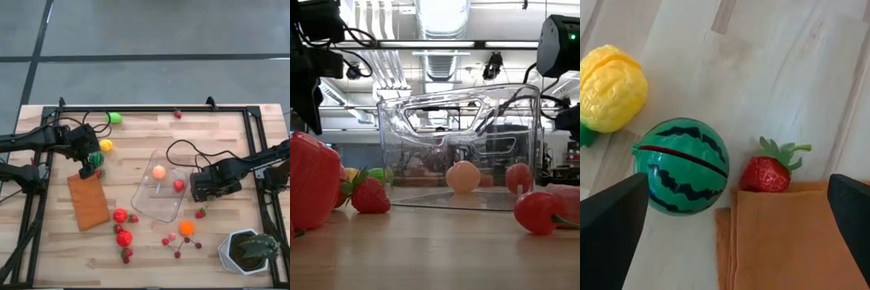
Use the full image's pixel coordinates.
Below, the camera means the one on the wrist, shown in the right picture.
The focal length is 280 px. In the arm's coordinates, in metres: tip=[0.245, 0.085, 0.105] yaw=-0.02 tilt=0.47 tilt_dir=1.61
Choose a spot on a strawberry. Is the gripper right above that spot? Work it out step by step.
Strawberry: pixel (768, 173)
Spot straight below the gripper: (732, 178)
Offset right in the image ≈ 0.023 m
Offset up in the image ≈ 0.004 m
Image right, in the arm's axes = (cos(yaw), sin(yaw)) = (cos(-0.02), sin(-0.02)) = (1.000, -0.020)
Image up, in the arm's axes = (-sin(yaw), cos(yaw)) = (0.020, 1.000)
Move = offset right * image right + offset up * image up = 0.023 * (1.000, -0.020) + 0.004 * (0.020, 1.000) = (0.023, 0.004) m
Target = tip + move = (0.245, 0.085) + (0.023, 0.004) = (0.268, 0.089) m
Length of the move = sqrt(0.023^2 + 0.004^2) = 0.023 m
Lined up (within 0.02 m)? 0.023 >= 0.02, so no
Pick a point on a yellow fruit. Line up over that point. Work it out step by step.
Yellow fruit: pixel (606, 87)
Spot straight below the gripper: (732, 178)
Offset right in the image ≈ -0.080 m
Offset up in the image ≈ 0.057 m
Image right, in the arm's axes = (cos(yaw), sin(yaw)) = (cos(-0.02), sin(-0.02)) = (1.000, -0.020)
Image up, in the arm's axes = (-sin(yaw), cos(yaw)) = (0.020, 1.000)
Move = offset right * image right + offset up * image up = -0.080 * (1.000, -0.020) + 0.057 * (0.020, 1.000) = (-0.079, 0.059) m
Target = tip + move = (0.245, 0.085) + (-0.079, 0.059) = (0.166, 0.144) m
Length of the move = sqrt((-0.079)^2 + 0.059^2) = 0.099 m
Lined up to begin with (within 0.02 m)? 0.099 >= 0.02, so no
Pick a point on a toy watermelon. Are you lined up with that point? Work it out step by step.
Toy watermelon: pixel (683, 166)
Spot straight below the gripper: (732, 178)
Offset right in the image ≈ -0.029 m
Offset up in the image ≈ 0.008 m
Image right, in the arm's axes = (cos(yaw), sin(yaw)) = (cos(-0.02), sin(-0.02)) = (1.000, -0.020)
Image up, in the arm's axes = (-sin(yaw), cos(yaw)) = (0.020, 1.000)
Move = offset right * image right + offset up * image up = -0.029 * (1.000, -0.020) + 0.008 * (0.020, 1.000) = (-0.029, 0.009) m
Target = tip + move = (0.245, 0.085) + (-0.029, 0.009) = (0.216, 0.094) m
Length of the move = sqrt((-0.029)^2 + 0.009^2) = 0.030 m
Lined up (within 0.02 m)? 0.030 >= 0.02, so no
